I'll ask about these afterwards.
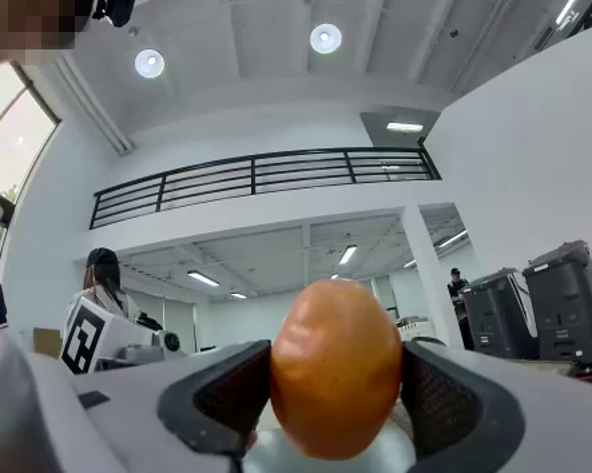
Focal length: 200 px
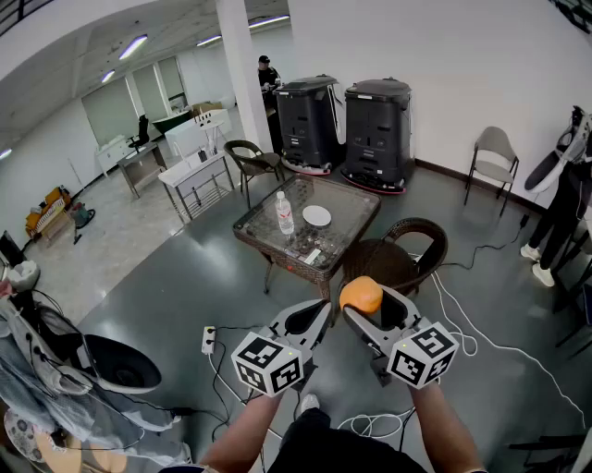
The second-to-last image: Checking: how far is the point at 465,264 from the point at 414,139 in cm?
approx. 387 cm

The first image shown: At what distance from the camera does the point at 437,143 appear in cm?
approx. 258 cm

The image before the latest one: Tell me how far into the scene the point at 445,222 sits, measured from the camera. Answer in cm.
approx. 364 cm

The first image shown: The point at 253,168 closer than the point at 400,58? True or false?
true

